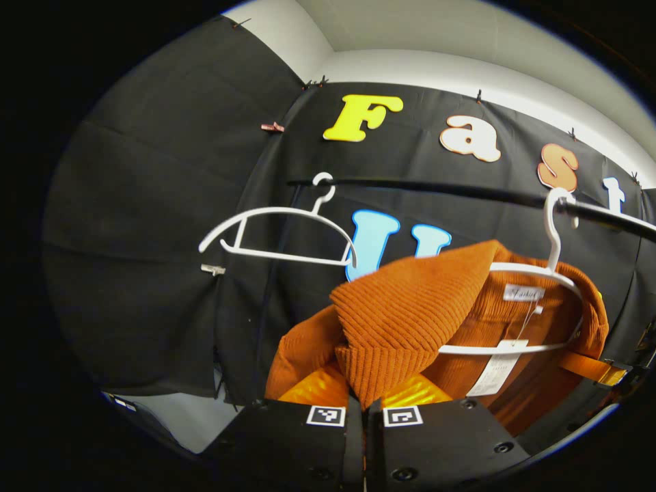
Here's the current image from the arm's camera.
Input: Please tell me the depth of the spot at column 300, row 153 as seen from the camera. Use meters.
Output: 0.856 metres.
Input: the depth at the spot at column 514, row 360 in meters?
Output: 0.130 metres.
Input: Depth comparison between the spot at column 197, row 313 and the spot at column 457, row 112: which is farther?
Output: The spot at column 197, row 313.
